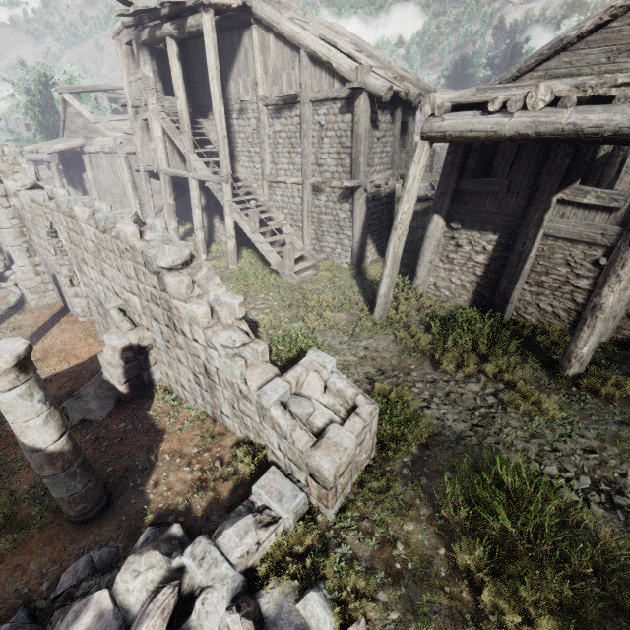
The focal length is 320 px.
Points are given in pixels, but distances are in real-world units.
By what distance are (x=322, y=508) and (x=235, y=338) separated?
2920 millimetres

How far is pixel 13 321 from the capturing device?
1178 cm

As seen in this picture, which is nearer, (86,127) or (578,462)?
(578,462)

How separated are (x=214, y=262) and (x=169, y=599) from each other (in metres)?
13.1

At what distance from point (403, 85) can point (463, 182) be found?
17.2ft

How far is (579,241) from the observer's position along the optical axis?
7.61 metres

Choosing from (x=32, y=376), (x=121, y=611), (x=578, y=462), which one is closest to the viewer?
(x=121, y=611)

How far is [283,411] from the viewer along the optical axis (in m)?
4.50

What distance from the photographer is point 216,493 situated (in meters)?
5.19

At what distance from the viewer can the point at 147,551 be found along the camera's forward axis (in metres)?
3.92

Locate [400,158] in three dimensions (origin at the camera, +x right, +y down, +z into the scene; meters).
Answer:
(3.80, -6.96, 14.05)

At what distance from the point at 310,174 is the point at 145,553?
1255 centimetres

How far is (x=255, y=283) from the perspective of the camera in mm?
11906

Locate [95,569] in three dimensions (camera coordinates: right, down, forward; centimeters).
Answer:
(-303, 352, 436)

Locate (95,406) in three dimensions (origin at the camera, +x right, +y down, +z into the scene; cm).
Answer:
(-516, 214, 742)

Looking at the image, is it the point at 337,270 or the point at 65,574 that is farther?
the point at 337,270

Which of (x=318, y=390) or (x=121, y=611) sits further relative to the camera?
(x=318, y=390)

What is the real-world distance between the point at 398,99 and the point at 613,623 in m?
14.1

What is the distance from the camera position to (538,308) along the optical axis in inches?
336

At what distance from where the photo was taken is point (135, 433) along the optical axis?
6707mm

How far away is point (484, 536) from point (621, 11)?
9.87 metres

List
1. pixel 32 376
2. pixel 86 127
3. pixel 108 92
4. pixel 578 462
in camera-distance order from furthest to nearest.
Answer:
pixel 108 92
pixel 86 127
pixel 578 462
pixel 32 376

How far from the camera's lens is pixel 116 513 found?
16.8ft
